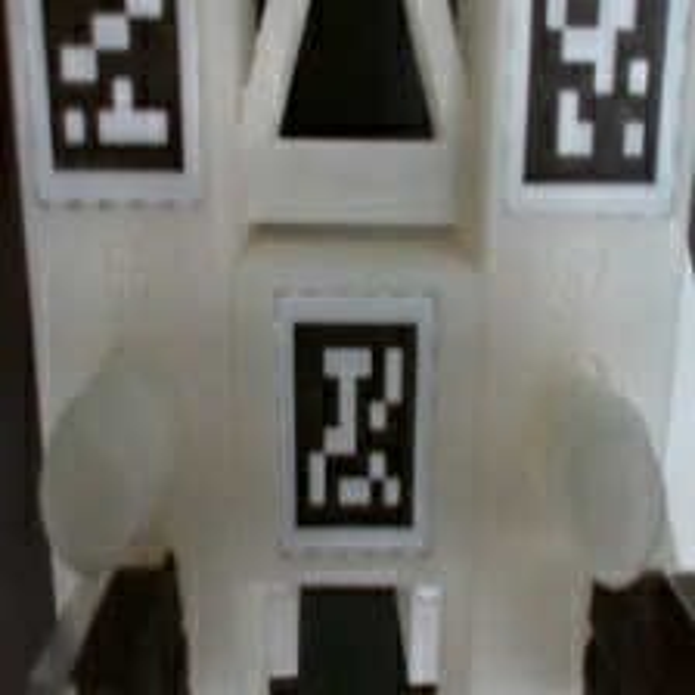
Query: Using depth, how far is the spot at (156, 237) from the spot at (138, 85)?
Result: 1.4 cm
Query: Using depth, how far is the spot at (411, 420) from the spot at (138, 355)?
Result: 4.3 cm
Query: How far back from the lens is the spot at (246, 259)?
Result: 7.4 cm
Query: Where along the depth axis is the spot at (231, 240), counting from the camera?
Result: 7.3 cm
Query: For the log: distance between the spot at (231, 240) and the spot at (246, 259)?
Result: 0.3 cm
Query: I'm checking: the spot at (411, 420) further than 20 cm from the camera? Yes or no?
Result: no
Query: Estimate depth: the spot at (423, 187).
Result: 8.4 cm
